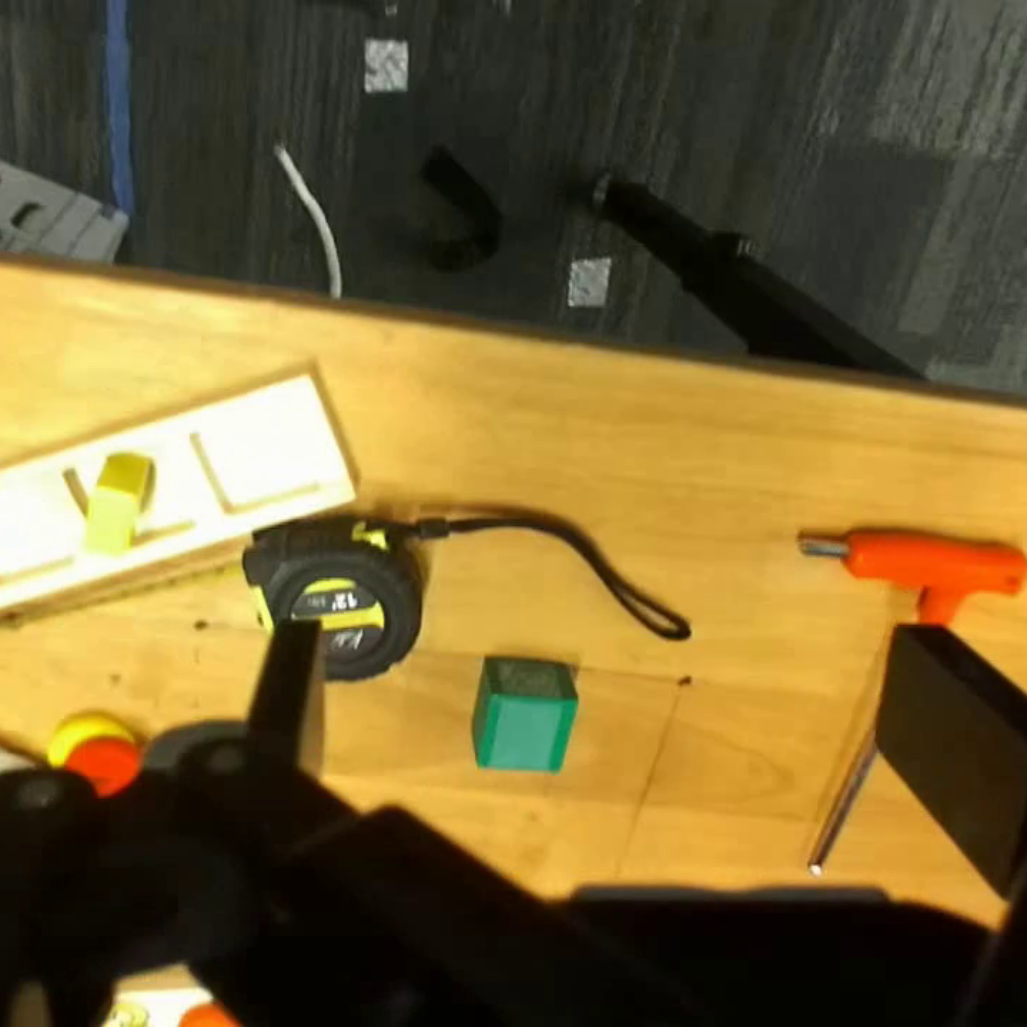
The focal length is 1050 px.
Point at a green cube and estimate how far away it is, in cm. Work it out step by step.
Location: (525, 713)
Opposite edges: (521, 770), (530, 658)
Span in pixels = √((530 − 521)² + (770 − 658)²) = 112 px
Physical span ≈ 4.8 cm
Depth = focal length × physical span / span in pixels = 1050 × 4.8 / 112 = 45.0 cm
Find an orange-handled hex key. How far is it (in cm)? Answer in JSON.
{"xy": [934, 561], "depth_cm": 41.9}
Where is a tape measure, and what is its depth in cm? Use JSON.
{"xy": [343, 599], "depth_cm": 39.6}
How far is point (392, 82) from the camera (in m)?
1.163
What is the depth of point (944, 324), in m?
1.331
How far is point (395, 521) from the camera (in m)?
0.419
